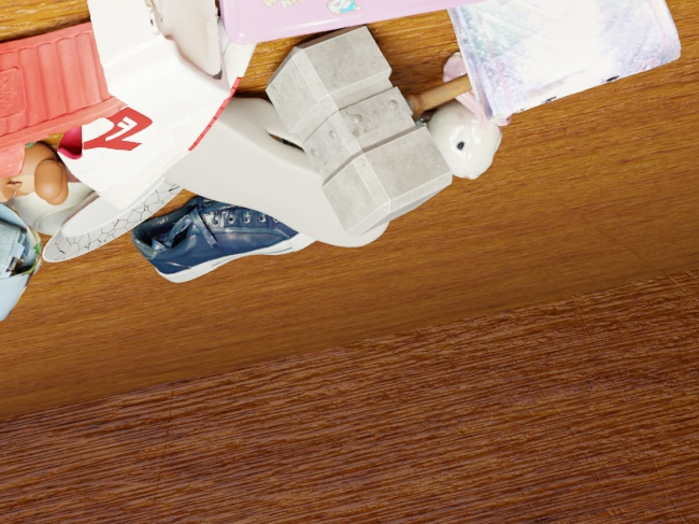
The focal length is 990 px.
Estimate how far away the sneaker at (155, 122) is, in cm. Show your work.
Opposite edges: (213, 12), (90, 187)
True span parallel to the image plane ≈ 17.7 cm
Span in the image = √((213 − 90)² + (187 − 12)²) = 214 px
Depth = focal length × true span ÷ span in the image = 990 × 17.7 ÷ 214 = 81.9 cm
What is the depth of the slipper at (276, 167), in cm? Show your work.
Opposite edges: (220, 114), (365, 245)
True span parallel to the image plane ≈ 18.7 cm
Span in the image = √((365 − 220)² + (245 − 114)²) = 195 px
Depth = focal length × true span ÷ span in the image = 990 × 18.7 ÷ 195 = 94.9 cm
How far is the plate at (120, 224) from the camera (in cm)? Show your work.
Opposite edges: (43, 259), (171, 183)
True span parallel to the image plane ≈ 15.7 cm
Span in the image = √((171 − 43)² + (259 − 183)²) = 149 px
Depth = focal length × true span ÷ span in the image = 990 × 15.7 ÷ 149 = 104.3 cm
